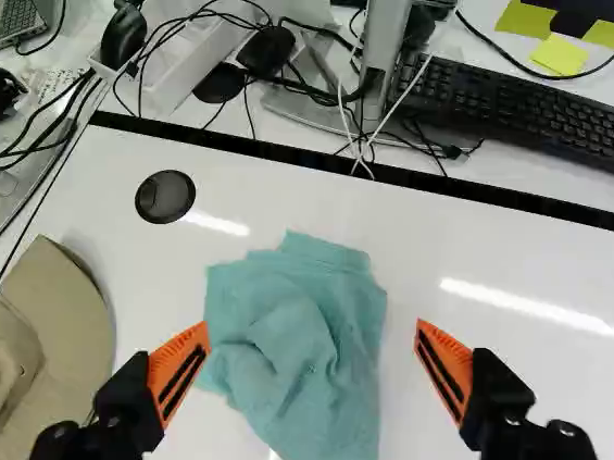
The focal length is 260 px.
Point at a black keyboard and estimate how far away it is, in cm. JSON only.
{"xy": [543, 117], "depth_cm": 35.9}
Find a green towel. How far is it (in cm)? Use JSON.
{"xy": [297, 370], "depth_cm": 26.1}
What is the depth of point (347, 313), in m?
0.299
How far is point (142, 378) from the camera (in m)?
0.112
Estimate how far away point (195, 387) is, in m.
0.308
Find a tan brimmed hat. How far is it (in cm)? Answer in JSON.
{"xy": [54, 326], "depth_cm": 30.4}
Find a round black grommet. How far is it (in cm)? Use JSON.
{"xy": [165, 197], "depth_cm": 37.5}
